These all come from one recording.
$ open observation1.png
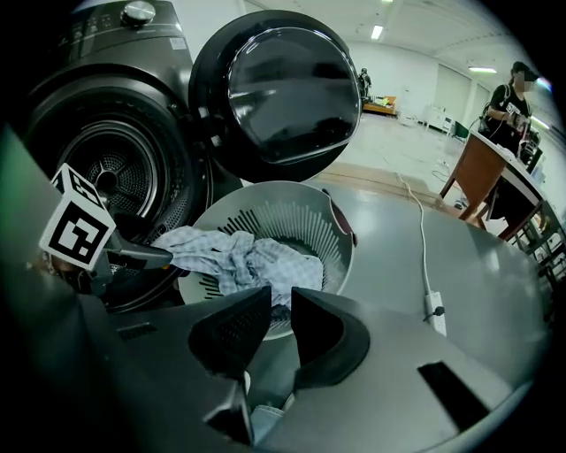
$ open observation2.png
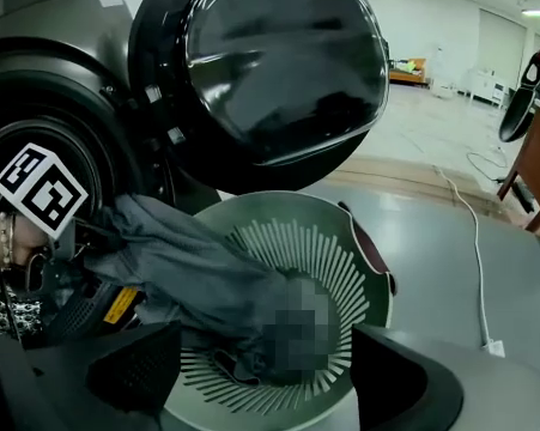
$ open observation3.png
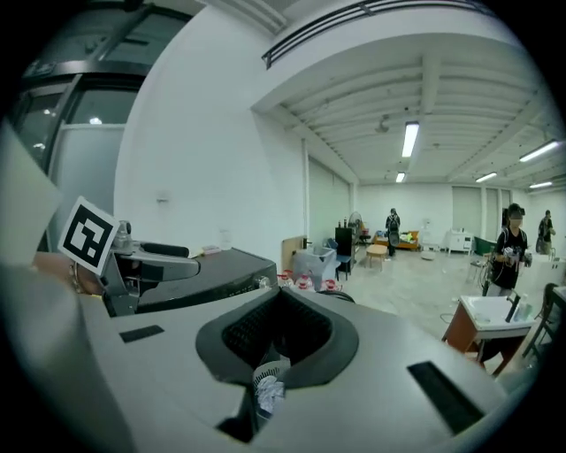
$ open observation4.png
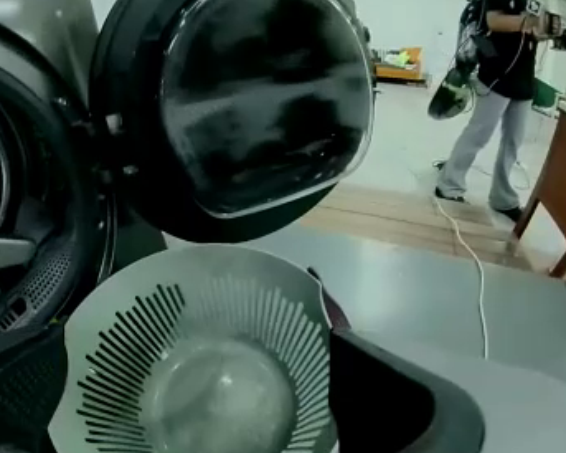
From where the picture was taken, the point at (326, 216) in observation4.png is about 1077 millimeters away.
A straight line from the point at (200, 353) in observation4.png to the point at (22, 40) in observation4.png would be 597 millimeters long.
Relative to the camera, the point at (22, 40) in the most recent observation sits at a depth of 115 millimeters.
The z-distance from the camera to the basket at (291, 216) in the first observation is 403 millimeters.
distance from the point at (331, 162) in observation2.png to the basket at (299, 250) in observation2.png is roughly 216 millimeters
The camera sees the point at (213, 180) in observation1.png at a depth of 337 millimeters.
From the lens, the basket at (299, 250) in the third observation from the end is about 383 millimeters away.
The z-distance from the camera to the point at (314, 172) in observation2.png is 403 millimeters.
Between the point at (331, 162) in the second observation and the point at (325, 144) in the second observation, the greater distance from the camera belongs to the point at (331, 162) in the second observation.
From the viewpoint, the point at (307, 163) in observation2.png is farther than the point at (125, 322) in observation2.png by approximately 147 millimeters.
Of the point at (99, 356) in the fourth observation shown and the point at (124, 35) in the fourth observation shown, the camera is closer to the point at (124, 35) in the fourth observation shown.
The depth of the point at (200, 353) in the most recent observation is 483 millimeters.
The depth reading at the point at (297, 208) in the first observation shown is 366 millimeters.
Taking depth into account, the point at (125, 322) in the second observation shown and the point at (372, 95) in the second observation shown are 599 millimeters apart.
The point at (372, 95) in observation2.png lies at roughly 274 millimeters from the camera.
